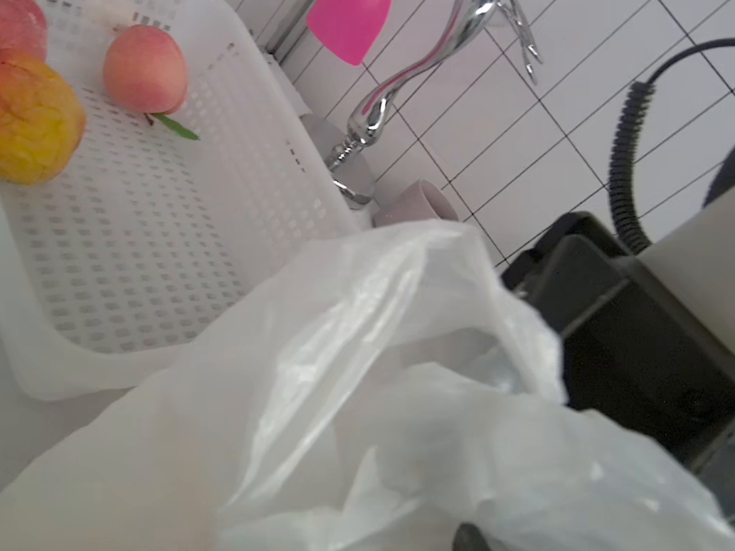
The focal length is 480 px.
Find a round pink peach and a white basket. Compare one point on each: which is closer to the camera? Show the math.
Round pink peach: pixel (145, 63), depth ≈ 40.1 cm
White basket: pixel (121, 252), depth ≈ 34.3 cm
Compare the depths: 34.3 < 40.1
Answer: white basket
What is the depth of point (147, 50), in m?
0.402
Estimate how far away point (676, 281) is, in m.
0.156
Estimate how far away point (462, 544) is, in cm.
8.0
